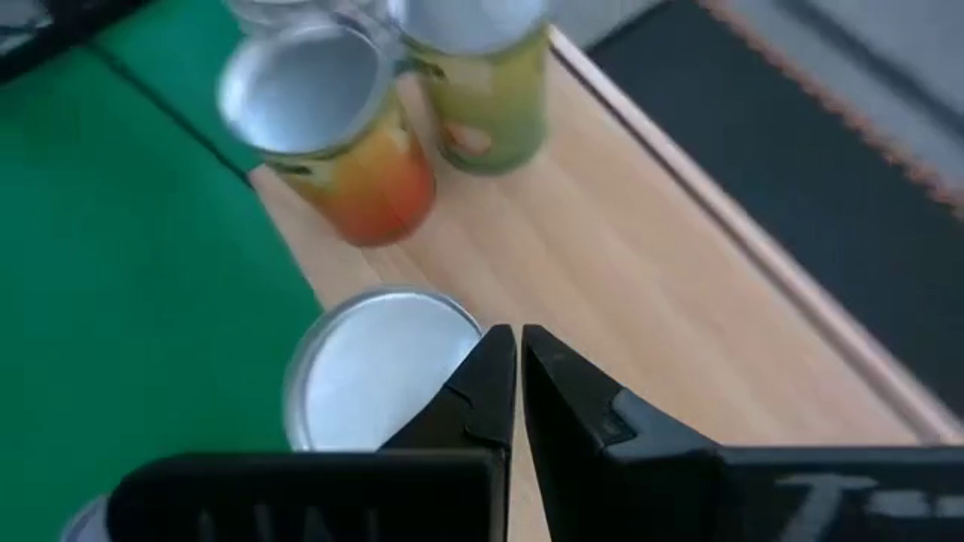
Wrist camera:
Please tell me how long the can at (309, 104) is. Roughly is fine.
Answer: 4 inches
Am I right that the can at (309, 104) is wider than 5 inches? Yes or no?
Answer: No
Along the viewing direction, how far away is the can at (309, 104)? Roughly is fine.
Answer: 7 inches
